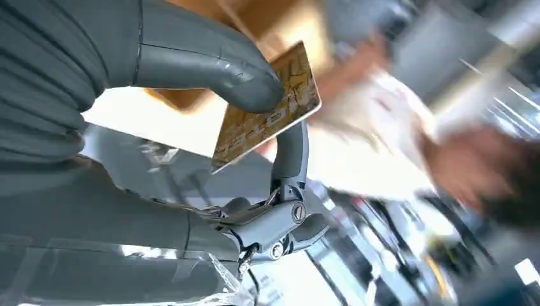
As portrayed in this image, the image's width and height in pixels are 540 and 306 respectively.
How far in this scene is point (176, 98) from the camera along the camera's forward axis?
273 mm

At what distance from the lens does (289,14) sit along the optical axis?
0.887 ft

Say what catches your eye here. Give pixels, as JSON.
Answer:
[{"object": "gold card", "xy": [255, 132]}]

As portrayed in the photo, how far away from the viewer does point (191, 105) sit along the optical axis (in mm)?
278

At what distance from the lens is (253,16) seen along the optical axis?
0.286 meters
